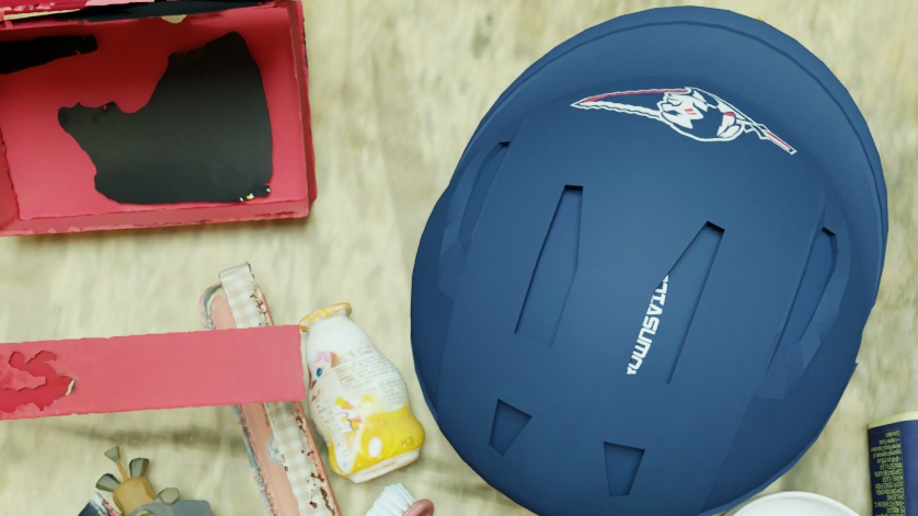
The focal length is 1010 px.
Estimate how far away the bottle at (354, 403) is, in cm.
62.3
